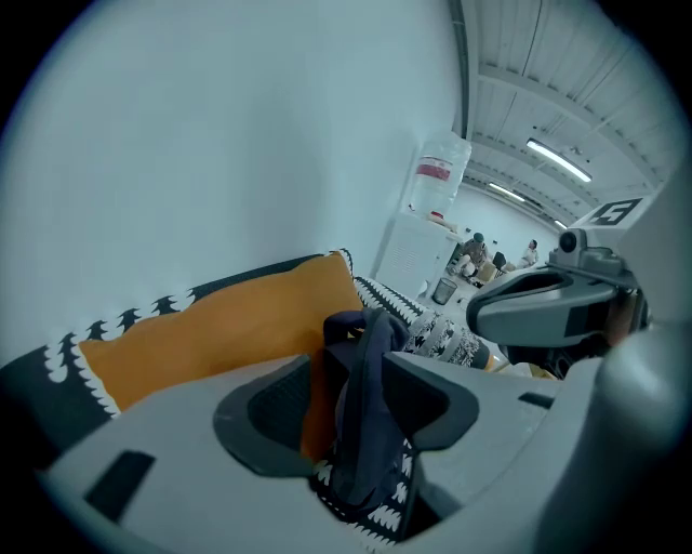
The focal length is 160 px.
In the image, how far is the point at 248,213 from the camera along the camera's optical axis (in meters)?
0.28

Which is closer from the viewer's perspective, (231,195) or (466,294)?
(231,195)

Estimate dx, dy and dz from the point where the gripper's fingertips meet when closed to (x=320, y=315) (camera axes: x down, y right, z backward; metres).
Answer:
(0.021, -0.059, -0.188)

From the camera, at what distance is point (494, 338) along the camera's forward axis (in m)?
0.08

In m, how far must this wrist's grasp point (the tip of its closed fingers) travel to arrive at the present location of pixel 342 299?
0.25

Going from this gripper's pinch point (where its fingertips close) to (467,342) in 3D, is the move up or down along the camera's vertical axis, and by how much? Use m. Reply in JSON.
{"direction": "down", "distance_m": 0.162}

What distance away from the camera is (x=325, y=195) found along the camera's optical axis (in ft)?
1.42

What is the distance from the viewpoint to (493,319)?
0.08 m

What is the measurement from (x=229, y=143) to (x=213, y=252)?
19.3cm

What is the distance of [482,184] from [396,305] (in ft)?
21.82

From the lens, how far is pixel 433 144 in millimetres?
657

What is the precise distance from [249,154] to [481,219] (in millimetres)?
6903

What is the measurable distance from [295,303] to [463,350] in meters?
0.52

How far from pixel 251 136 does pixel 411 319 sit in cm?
62.5

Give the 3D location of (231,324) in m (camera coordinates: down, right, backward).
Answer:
(0.066, -0.159, -0.191)

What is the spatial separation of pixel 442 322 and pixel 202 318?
2.016ft

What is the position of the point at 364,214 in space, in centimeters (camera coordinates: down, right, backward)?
(-25.6, 7.0, -65.7)

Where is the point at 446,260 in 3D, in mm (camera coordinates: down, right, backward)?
(-181, 1138, -1728)

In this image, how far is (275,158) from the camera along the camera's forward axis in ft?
0.88

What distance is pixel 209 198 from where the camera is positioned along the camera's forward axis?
20.6 centimetres

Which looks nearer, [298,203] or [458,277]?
[298,203]

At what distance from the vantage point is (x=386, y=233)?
0.93 m

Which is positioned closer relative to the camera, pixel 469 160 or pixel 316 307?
pixel 316 307

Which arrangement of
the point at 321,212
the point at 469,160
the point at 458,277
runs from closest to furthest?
the point at 321,212
the point at 458,277
the point at 469,160

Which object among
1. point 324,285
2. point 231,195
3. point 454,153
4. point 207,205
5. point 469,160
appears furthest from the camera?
point 469,160

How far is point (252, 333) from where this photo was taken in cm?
20.6

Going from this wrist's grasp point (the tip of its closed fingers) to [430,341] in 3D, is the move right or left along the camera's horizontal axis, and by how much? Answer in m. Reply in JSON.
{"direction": "right", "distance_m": 0.259}
